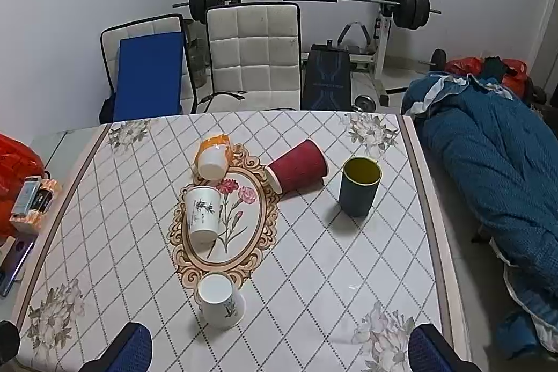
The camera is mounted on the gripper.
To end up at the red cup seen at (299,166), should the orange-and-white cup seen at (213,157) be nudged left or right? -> right
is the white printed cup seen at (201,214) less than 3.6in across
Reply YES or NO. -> YES
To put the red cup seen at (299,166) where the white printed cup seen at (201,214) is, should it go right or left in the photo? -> left
